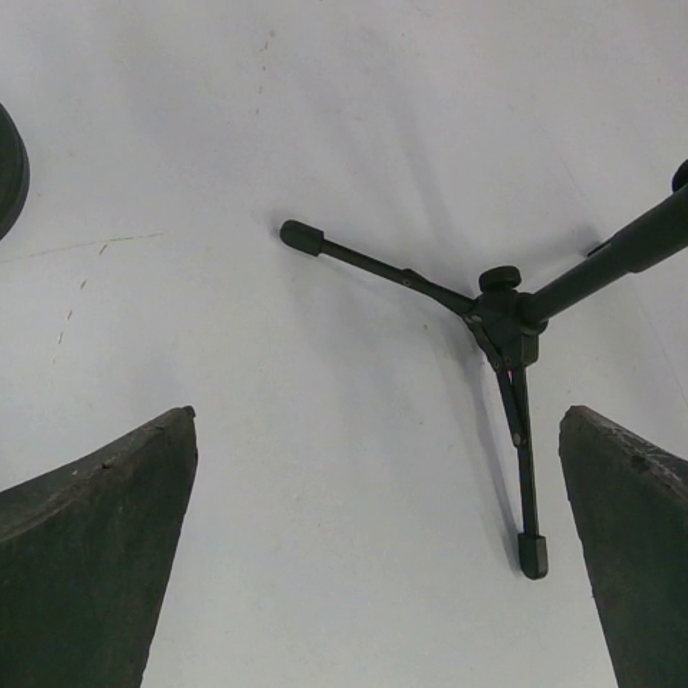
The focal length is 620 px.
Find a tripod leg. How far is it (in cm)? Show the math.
Position in the image: (512, 379)
Edge pixels: (511, 371), (536, 578)
Size in pixels = sqrt((536 - 511)**2 + (578 - 371)**2) = 209 px
Real size ~ 10.2 cm
Distance = focal length * real size / size in pixels = 620 * 10.2 / 209 = 30.3 cm
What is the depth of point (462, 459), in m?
0.315
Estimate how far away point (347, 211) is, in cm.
33.7
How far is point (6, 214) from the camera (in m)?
0.264
